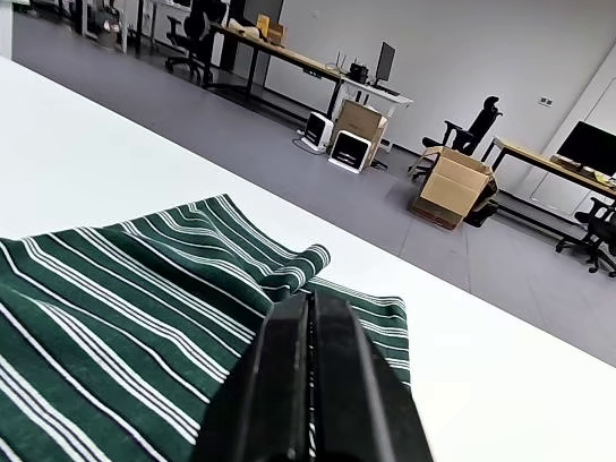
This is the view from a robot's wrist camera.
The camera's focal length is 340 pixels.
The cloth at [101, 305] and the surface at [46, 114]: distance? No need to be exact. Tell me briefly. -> I'd say 34 cm.
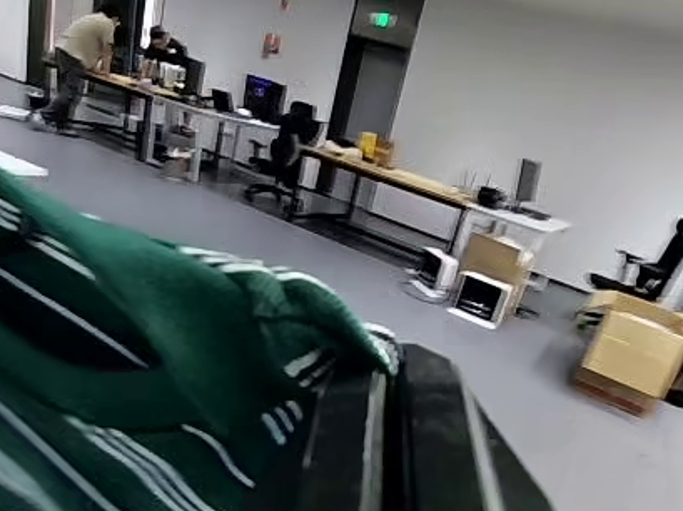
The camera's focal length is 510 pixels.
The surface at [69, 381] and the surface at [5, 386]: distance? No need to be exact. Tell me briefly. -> I'd say 2 cm.
